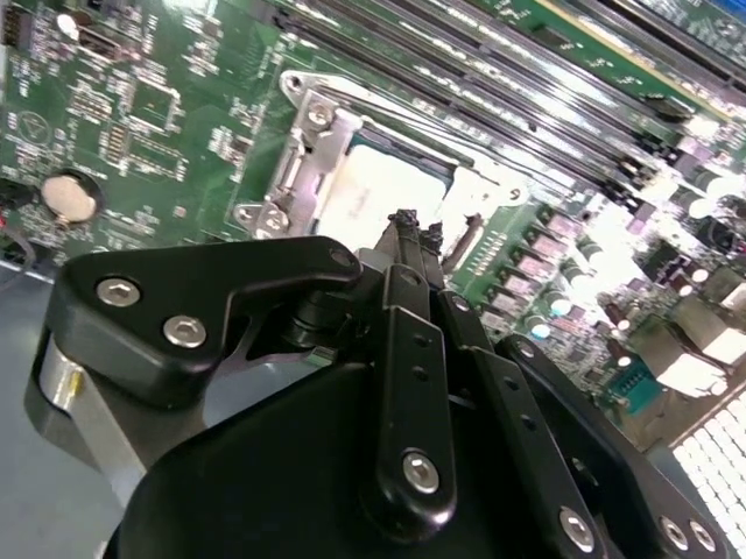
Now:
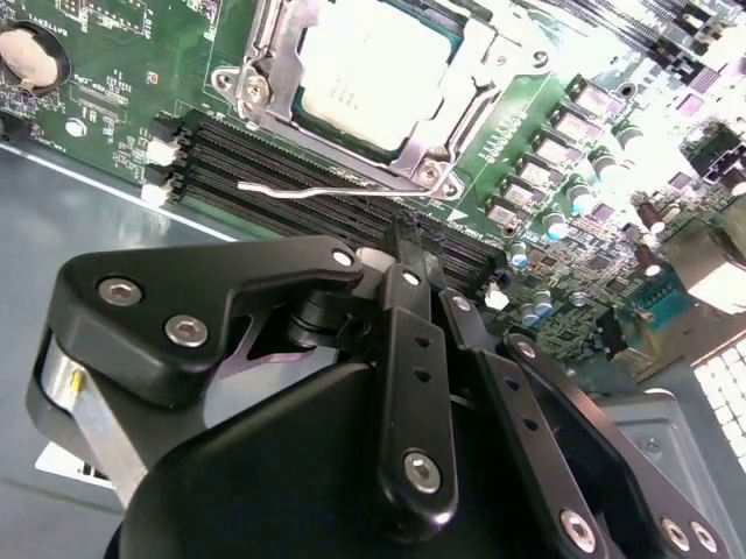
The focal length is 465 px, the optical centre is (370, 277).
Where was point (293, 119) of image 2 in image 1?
hidden
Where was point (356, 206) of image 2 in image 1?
hidden
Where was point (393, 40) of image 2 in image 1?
[396, 182]
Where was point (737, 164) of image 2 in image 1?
[680, 271]
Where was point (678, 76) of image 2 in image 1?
[626, 208]
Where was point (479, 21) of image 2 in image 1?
[465, 167]
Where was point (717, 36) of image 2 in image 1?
[650, 179]
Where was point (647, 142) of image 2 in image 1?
[606, 255]
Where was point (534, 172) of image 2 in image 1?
[516, 283]
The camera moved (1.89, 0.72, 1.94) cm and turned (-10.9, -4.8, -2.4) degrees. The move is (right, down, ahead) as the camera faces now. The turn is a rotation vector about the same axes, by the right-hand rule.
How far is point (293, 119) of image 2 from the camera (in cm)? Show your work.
Match in image 1: hidden, so can't triangulate
Depth by eye: about 16.7 cm
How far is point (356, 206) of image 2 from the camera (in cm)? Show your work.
Match in image 1: hidden, so can't triangulate
Depth by eye: about 19.4 cm
